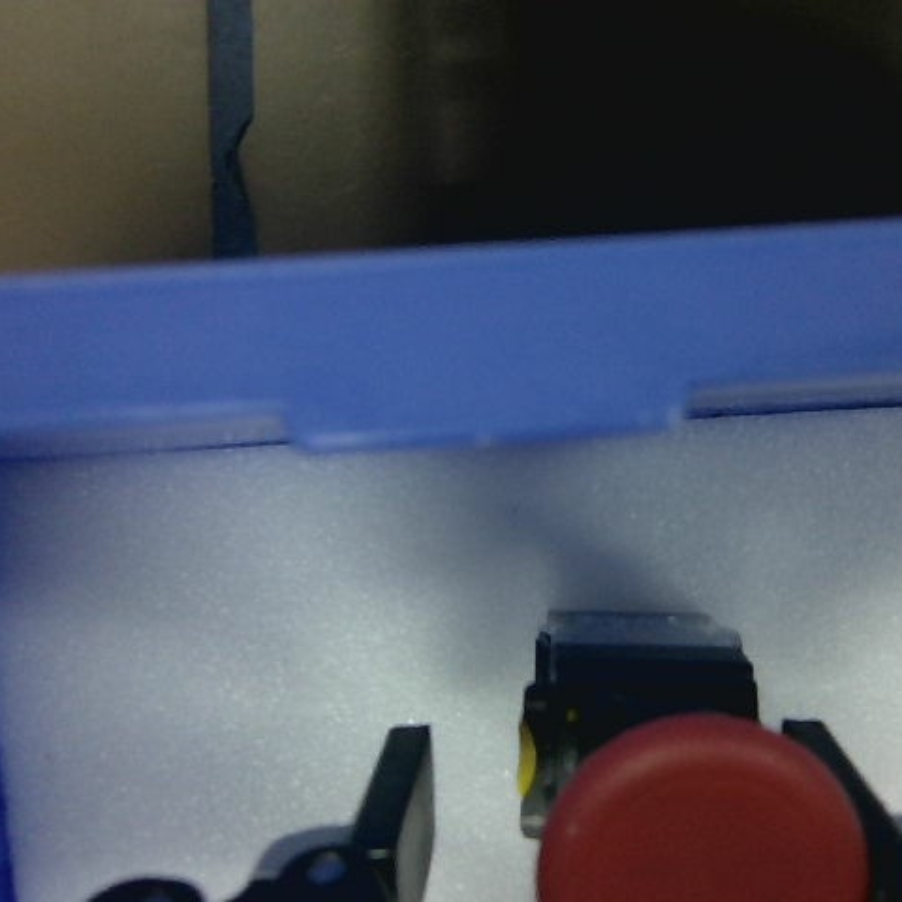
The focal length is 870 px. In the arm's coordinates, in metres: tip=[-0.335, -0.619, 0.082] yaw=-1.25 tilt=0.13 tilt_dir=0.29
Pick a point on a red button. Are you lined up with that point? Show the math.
Red button: pixel (696, 807)
Where the gripper would land: (603, 765)
Error right in the image ≈ 0.010 m
Error up in the image ≈ 0.007 m, after correcting for the viewing angle (in raw pixels, the point is below the landing spot)
Image right, in the arm's axes = (cos(yaw), sin(yaw)) = (cos(-1.25), sin(-1.25)) = (0.315, -0.949)
Image up, in the arm's axes = (-sin(yaw), cos(yaw)) = (0.949, 0.315)
Move = error right * image right + error up * image up = 0.010 * (0.315, -0.949) + 0.007 * (0.949, 0.315) = (0.010, -0.007) m
Goal = tip + move = (-0.335, -0.619) + (0.010, -0.007) = (-0.325, -0.626) m
Length of the move = sqrt(0.010^2 + (-0.007)^2) = 0.012 m
Lined up (within 0.02 m)? 0.012 < 0.02, so yes
